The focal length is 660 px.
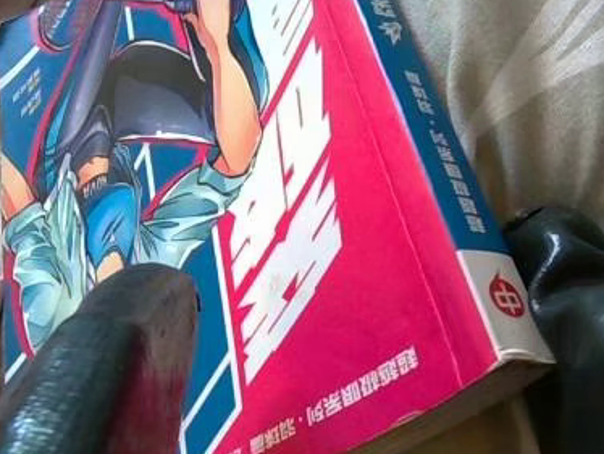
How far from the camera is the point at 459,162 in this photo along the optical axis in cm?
9.5

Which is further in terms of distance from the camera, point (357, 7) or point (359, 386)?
point (357, 7)

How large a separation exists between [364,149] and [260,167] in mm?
30

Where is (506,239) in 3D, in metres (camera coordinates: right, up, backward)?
(0.029, -0.002, -0.090)

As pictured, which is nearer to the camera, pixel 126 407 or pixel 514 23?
pixel 126 407

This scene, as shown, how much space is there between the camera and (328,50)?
115mm

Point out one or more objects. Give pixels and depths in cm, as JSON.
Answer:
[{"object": "cover", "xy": [268, 207], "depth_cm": 12.0}]

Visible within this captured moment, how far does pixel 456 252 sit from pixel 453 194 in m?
0.01

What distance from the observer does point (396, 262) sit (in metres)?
0.09

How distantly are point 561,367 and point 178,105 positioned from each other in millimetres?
108

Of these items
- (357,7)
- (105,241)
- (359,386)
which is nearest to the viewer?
(359,386)

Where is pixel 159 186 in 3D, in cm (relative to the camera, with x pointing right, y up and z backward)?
(-3.3, 0.9, -15.4)

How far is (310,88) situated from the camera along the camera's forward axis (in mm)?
117

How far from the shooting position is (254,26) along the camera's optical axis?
139 millimetres

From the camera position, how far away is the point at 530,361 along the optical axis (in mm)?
77

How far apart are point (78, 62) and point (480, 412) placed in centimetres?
17.8

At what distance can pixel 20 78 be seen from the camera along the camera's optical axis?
244 millimetres

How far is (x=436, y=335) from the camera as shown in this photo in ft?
0.27
